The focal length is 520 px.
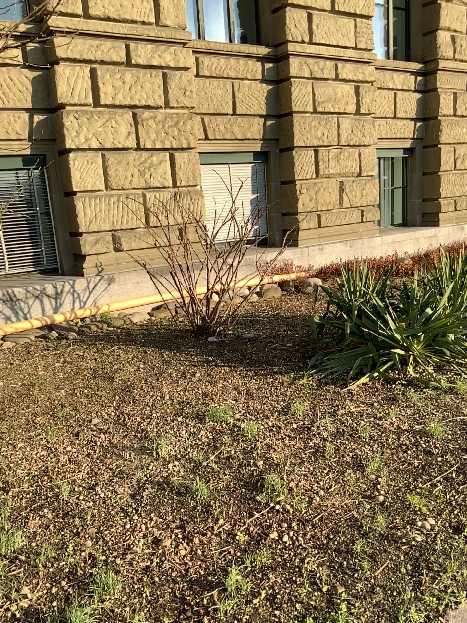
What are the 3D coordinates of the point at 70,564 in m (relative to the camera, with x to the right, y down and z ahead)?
(-0.66, 1.06, 2.10)

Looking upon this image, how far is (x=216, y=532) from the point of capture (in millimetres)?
2287

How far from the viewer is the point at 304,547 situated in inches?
85.4

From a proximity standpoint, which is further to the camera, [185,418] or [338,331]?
[338,331]

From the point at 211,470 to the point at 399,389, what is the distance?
5.16 feet

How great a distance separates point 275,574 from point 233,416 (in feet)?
4.70

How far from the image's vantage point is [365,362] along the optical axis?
4.08 metres

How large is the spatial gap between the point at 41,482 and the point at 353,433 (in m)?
1.78

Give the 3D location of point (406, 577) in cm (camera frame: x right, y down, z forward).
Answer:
(67, 104, 198)

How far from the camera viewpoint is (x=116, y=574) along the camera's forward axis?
205 centimetres

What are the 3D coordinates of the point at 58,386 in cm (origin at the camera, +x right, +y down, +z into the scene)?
(-132, 63, 392)

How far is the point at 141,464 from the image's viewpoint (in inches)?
113

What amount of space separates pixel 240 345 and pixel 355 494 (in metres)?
2.42

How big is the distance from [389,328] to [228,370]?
1345 millimetres

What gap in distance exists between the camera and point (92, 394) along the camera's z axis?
12.5ft

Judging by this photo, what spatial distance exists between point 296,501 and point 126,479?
0.90 metres

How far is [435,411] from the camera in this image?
329 centimetres

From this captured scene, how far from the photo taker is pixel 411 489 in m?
2.55

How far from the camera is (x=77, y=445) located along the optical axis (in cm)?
308
